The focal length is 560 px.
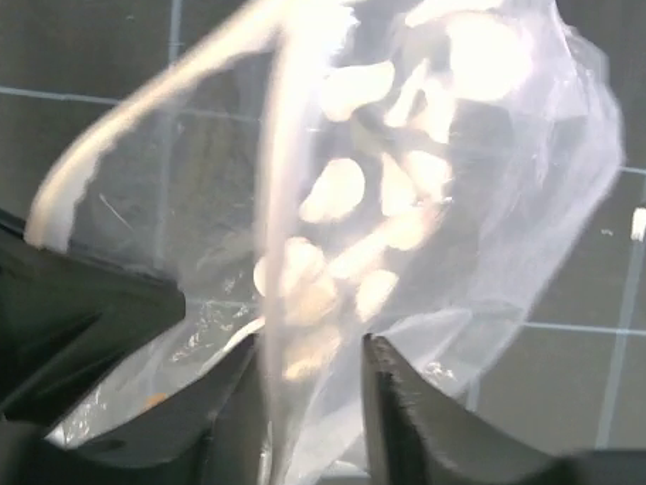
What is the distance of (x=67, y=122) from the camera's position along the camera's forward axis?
0.307m

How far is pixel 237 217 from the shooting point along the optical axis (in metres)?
0.327

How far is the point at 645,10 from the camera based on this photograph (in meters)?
0.357

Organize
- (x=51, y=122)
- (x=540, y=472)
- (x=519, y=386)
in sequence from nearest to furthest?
(x=540, y=472), (x=51, y=122), (x=519, y=386)

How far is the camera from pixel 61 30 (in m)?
0.302

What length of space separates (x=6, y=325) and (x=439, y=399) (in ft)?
0.382

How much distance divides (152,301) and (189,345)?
5.75 inches

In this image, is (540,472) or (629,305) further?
(629,305)

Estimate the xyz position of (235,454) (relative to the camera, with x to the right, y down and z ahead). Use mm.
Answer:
(-17, 42, 107)

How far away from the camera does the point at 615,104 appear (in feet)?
1.181

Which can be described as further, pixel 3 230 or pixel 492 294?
pixel 492 294

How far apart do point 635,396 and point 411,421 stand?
37.3 centimetres

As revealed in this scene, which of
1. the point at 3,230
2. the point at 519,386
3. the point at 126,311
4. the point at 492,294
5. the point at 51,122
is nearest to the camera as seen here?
the point at 3,230

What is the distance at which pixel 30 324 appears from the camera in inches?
6.02

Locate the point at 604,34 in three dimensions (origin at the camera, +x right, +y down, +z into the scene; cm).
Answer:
(17.7, -13.0, 35.4)

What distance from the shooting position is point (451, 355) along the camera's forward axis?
0.346m

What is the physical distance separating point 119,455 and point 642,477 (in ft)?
0.174

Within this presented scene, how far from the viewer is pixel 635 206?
370 millimetres

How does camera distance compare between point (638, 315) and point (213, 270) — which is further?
point (638, 315)

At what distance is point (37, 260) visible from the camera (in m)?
0.144

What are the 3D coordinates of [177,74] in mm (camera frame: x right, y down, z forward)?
(-81, -93, 314)

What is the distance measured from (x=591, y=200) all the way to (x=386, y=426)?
303mm

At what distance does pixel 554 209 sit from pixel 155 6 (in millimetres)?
262
